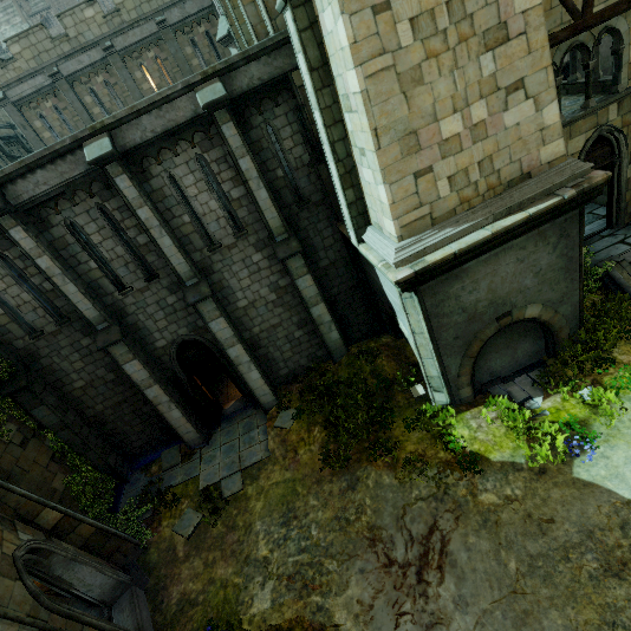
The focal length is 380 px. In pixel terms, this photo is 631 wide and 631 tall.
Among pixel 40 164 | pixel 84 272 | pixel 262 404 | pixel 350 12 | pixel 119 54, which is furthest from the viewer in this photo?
pixel 119 54

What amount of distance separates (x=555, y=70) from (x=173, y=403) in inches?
611

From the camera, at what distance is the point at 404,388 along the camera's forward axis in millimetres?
11957

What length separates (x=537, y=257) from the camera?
9.15 meters

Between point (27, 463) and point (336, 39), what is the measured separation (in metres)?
14.4

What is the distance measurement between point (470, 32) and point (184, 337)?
38.1 feet

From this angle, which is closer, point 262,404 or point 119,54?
point 262,404

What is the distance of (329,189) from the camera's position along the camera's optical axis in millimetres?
12363

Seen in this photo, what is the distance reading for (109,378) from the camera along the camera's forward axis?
13.7 m

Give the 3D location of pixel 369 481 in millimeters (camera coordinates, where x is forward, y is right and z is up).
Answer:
(10147, 1500, -4612)

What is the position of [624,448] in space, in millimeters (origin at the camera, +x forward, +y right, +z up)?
(8247, 7133, -3083)

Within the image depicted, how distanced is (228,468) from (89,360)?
607 cm

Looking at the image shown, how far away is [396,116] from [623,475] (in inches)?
359

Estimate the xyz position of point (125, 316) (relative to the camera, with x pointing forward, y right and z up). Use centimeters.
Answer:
(1297, -631, -7)

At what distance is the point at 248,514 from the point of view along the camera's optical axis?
11.5m

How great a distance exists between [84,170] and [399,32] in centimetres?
867

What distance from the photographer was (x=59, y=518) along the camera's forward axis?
1019cm

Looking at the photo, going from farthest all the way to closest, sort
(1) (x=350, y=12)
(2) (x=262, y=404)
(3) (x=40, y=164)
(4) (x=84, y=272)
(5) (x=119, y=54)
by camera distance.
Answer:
(5) (x=119, y=54) > (2) (x=262, y=404) > (4) (x=84, y=272) > (3) (x=40, y=164) > (1) (x=350, y=12)

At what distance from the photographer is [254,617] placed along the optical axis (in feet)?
28.9

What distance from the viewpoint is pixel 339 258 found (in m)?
13.5

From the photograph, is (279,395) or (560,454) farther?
(279,395)

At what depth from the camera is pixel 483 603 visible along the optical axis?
7224mm

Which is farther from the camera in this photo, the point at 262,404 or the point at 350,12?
the point at 262,404
